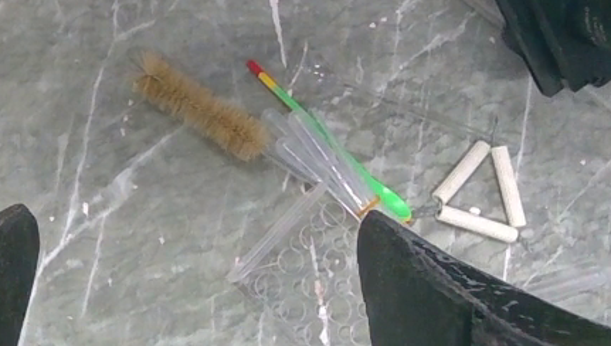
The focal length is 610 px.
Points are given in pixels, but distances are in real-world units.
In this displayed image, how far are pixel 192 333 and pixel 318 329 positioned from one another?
7.6cm

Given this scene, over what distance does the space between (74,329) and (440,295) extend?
11.32 inches

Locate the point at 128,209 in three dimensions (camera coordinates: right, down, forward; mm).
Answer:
(-106, 22, 357)

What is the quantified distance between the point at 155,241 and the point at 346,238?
120 millimetres

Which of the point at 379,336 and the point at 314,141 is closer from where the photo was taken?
the point at 379,336

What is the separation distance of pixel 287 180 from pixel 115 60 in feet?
0.436

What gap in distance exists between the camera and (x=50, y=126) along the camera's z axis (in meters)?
0.352

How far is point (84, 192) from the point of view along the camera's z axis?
13.82 inches

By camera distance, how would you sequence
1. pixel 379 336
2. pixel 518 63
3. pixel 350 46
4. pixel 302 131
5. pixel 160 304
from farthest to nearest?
pixel 518 63 > pixel 350 46 > pixel 302 131 > pixel 160 304 > pixel 379 336

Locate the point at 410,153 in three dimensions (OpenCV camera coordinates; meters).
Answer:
(0.068, -0.013, 0.423)

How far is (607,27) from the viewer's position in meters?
0.313

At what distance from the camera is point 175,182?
369mm

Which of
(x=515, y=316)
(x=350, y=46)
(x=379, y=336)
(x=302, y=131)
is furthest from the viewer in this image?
(x=350, y=46)

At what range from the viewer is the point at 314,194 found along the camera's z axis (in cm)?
39.1

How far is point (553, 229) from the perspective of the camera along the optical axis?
443 millimetres

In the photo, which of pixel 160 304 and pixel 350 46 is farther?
pixel 350 46

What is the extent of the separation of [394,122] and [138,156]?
17.4cm

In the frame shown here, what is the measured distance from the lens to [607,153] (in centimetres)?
47.2

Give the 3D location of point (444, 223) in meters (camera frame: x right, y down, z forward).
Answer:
(0.089, 0.033, 0.420)

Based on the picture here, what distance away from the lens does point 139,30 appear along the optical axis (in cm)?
38.4

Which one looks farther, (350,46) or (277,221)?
(350,46)

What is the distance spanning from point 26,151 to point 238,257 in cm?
14.3

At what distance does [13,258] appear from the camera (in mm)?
125
